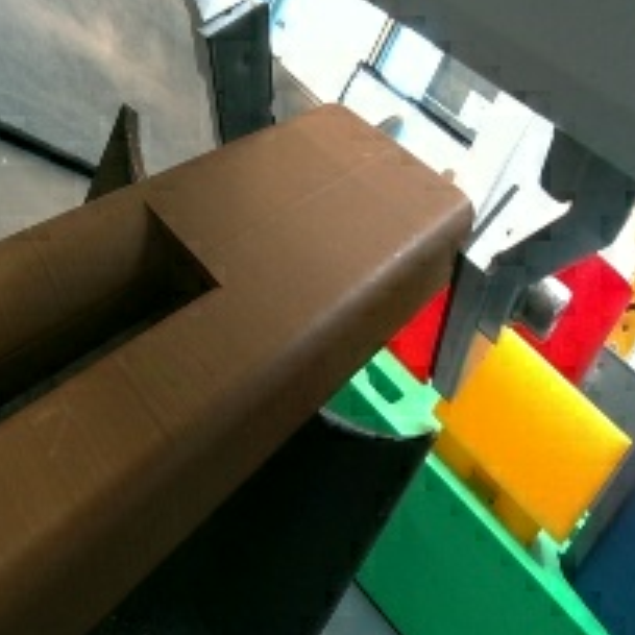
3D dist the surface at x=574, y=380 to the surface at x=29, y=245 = 262 millimeters.
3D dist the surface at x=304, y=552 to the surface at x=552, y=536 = 120 millimeters.
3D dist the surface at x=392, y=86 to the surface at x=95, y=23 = 2239 millimeters.
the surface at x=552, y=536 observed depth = 186 millimeters.
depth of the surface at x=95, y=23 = 366 millimeters.
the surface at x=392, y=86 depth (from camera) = 2429 millimeters.
